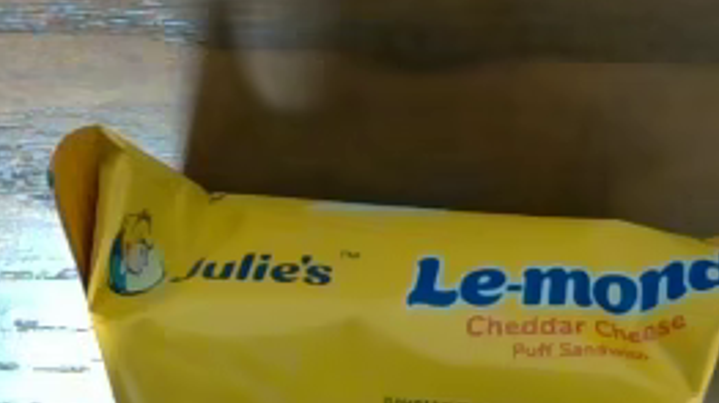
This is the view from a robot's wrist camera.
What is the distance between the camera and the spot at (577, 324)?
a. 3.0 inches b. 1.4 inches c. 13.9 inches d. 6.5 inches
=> a
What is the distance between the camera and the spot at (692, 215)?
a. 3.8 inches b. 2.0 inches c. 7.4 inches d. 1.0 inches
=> a
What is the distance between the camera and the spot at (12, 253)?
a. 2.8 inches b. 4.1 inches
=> b
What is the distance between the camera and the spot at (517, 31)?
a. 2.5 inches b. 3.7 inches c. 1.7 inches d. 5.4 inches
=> b
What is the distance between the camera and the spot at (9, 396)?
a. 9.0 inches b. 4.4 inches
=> b
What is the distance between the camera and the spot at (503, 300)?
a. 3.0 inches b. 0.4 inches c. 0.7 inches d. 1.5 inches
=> a
